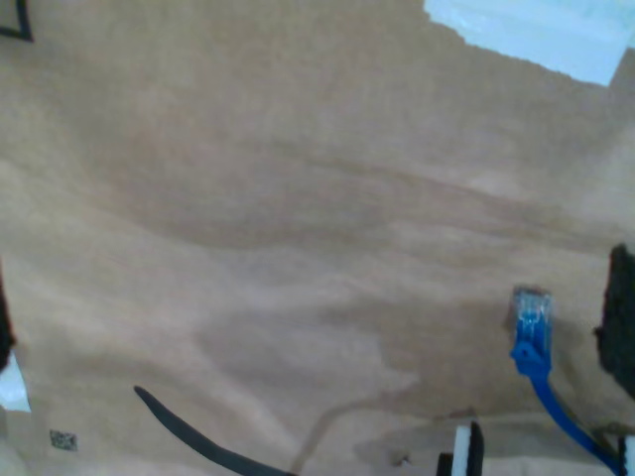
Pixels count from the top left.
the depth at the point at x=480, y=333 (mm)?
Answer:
247
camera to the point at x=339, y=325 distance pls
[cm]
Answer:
26.6
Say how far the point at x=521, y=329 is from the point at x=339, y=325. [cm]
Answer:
7.6
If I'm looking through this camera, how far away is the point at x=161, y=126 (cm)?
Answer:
21.0
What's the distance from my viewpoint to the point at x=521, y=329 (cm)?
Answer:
23.1
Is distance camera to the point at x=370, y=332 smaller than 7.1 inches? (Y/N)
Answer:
N.
